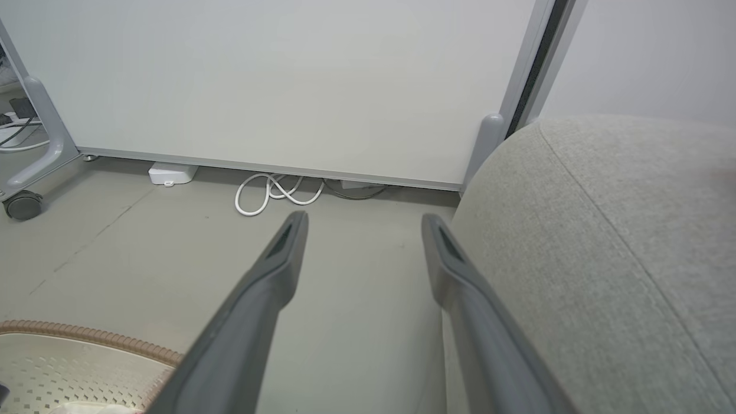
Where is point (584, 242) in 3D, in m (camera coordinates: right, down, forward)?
(0.120, 0.020, 0.157)

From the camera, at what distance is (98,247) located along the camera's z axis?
53.6 centimetres

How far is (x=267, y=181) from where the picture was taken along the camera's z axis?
2.365 feet

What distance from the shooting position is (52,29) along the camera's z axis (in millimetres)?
502

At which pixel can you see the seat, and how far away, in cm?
(612, 232), 15.0 cm

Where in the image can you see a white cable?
[275, 193]

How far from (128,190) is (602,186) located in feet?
2.871

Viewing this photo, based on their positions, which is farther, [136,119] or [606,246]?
[136,119]

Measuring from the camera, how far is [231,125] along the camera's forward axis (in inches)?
23.60

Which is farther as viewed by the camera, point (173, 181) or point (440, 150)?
point (173, 181)

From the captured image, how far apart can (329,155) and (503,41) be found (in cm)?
37.9

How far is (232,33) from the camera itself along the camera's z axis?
1.602 ft

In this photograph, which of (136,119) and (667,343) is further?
(136,119)

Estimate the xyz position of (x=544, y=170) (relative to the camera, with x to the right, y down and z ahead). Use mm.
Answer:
(134, -27, 217)

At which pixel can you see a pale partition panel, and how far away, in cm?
(287, 73), 52.4 cm

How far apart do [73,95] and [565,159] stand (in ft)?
2.904

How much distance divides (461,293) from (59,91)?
895 mm

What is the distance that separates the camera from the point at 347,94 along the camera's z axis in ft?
1.768

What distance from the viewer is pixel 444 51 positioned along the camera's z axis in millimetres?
480

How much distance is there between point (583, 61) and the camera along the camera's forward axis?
0.466m
